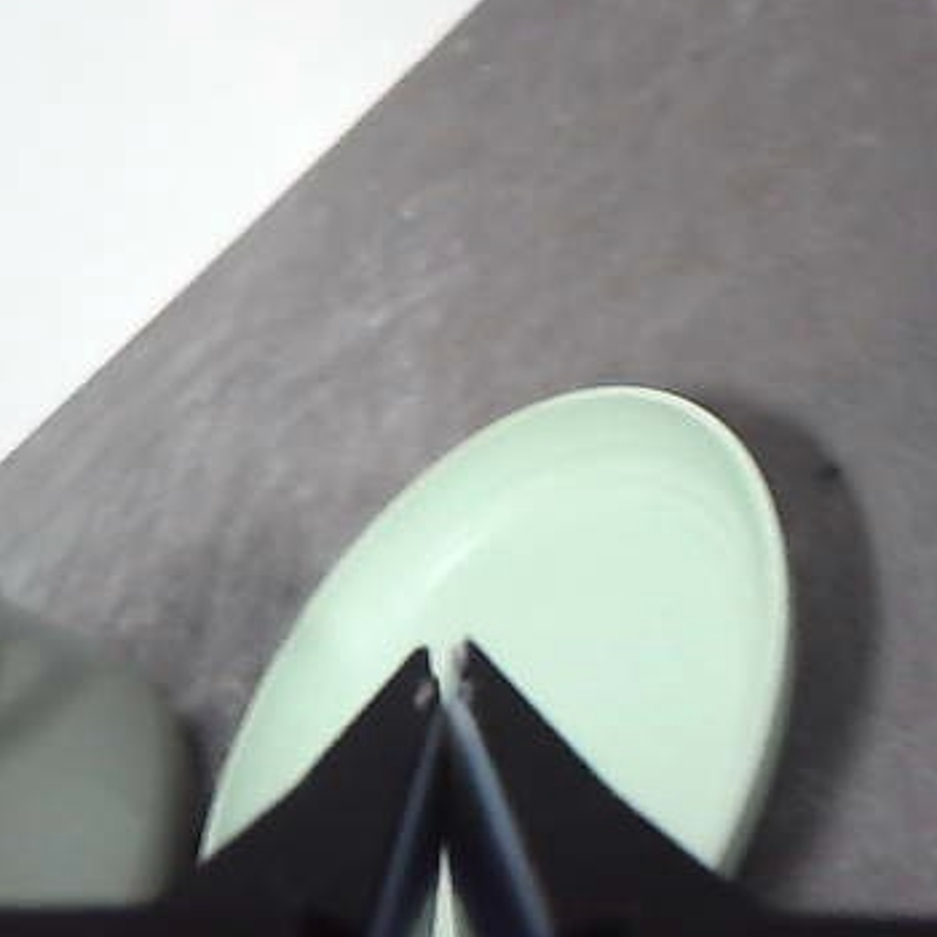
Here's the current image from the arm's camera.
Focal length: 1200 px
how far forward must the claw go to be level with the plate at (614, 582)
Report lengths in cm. 17.4
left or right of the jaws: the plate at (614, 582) right
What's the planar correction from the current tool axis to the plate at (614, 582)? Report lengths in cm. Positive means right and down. 4.6, 8.0
